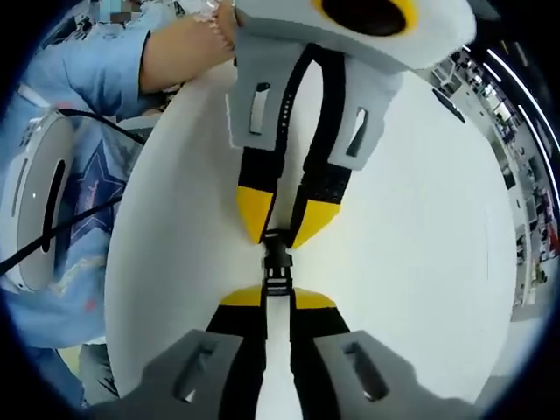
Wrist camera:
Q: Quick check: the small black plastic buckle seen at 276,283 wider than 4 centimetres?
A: No.
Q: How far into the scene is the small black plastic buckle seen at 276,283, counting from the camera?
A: Around 0.125 metres.
